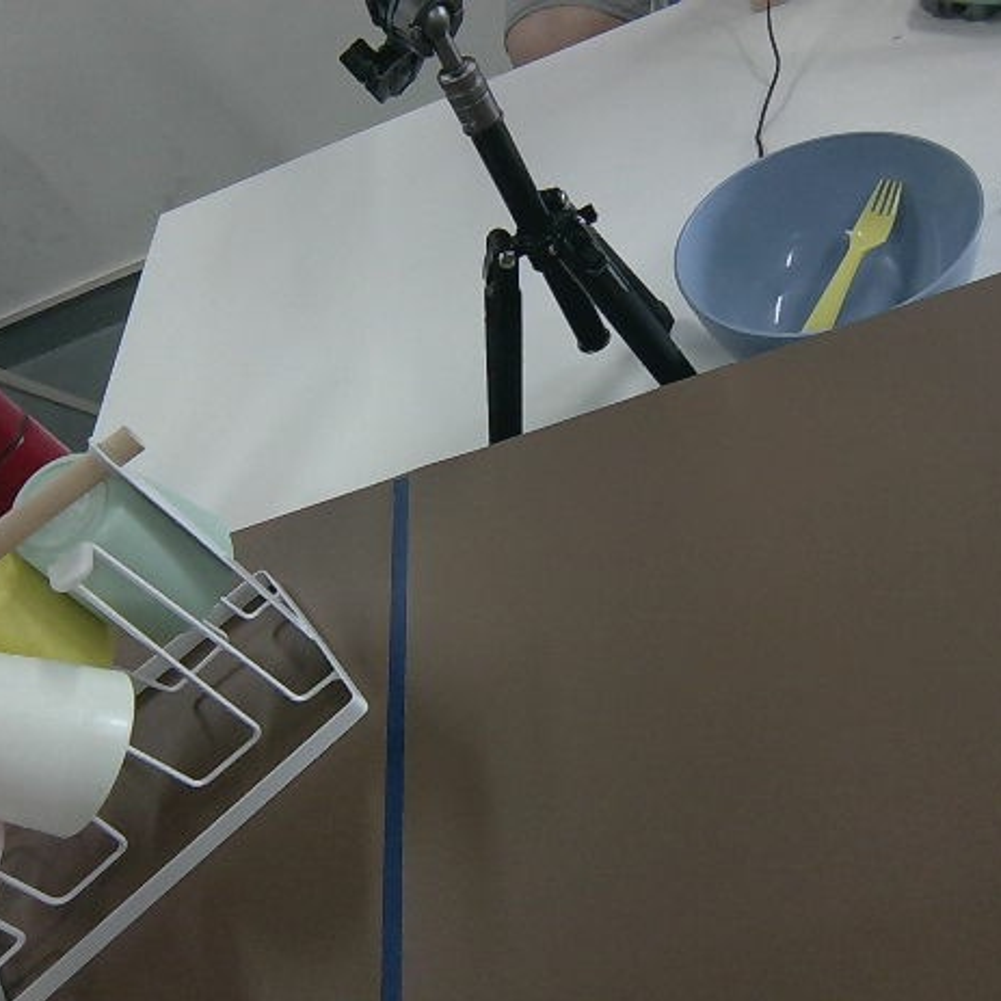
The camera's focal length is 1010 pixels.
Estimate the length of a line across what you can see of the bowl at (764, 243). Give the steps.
Real size ≈ 19.3 cm
Edges: (677, 282), (977, 182)
Size in the image = √((977 − 677)² + (282 − 182)²) = 316 px
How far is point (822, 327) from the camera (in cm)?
67.3
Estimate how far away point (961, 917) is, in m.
0.375
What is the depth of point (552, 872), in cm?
43.7
